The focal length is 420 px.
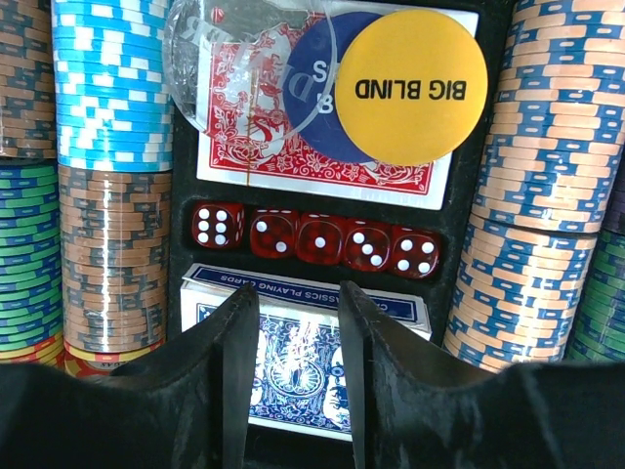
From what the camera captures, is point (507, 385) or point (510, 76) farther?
point (510, 76)

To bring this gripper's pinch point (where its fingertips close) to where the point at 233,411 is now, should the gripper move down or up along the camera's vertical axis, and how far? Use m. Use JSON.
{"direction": "down", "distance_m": 0.021}

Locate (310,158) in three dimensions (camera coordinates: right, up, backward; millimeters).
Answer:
(-1, 27, -149)

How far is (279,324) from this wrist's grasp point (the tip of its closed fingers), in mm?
14

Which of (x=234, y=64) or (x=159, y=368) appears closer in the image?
(x=159, y=368)

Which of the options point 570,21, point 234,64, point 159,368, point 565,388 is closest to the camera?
point 565,388

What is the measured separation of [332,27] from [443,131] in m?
0.048

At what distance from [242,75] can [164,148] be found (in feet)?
0.124

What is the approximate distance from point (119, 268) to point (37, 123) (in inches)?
2.35

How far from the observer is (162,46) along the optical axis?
13.8 cm

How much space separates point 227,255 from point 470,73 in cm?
10.6

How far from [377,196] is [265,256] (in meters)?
0.048

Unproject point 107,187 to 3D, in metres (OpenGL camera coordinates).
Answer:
(-0.068, 0.016, -0.139)

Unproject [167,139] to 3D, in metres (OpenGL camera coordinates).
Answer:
(-0.052, 0.034, -0.150)

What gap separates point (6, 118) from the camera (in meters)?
0.140

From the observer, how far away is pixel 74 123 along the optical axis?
133 millimetres

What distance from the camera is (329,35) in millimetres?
132

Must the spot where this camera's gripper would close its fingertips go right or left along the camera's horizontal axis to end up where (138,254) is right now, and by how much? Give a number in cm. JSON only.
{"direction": "left", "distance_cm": 5.7}

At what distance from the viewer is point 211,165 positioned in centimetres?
15.4

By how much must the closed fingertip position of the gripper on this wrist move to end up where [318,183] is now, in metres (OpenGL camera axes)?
(0.007, 0.038, -0.002)

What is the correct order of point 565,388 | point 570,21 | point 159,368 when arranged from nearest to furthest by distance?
point 565,388 < point 159,368 < point 570,21

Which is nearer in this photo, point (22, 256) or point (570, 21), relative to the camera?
point (570, 21)

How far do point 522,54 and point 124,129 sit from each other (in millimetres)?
125

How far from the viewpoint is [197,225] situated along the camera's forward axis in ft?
0.524

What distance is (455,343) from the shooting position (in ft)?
0.497

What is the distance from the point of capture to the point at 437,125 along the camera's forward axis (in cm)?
13.5

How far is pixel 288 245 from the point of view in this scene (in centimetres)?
15.9
